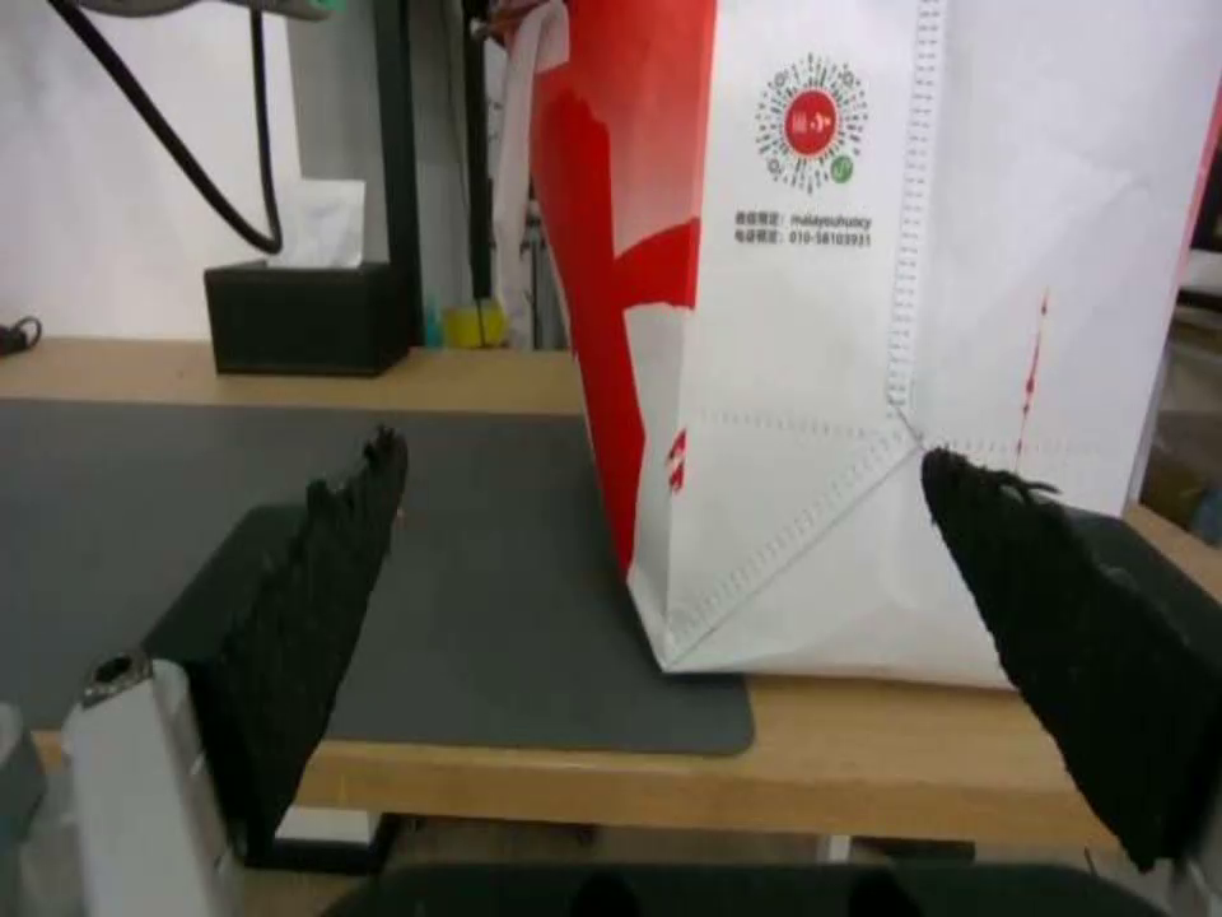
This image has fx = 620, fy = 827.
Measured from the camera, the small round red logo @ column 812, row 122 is 250 mm away.
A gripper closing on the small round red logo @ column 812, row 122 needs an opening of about 22 mm.
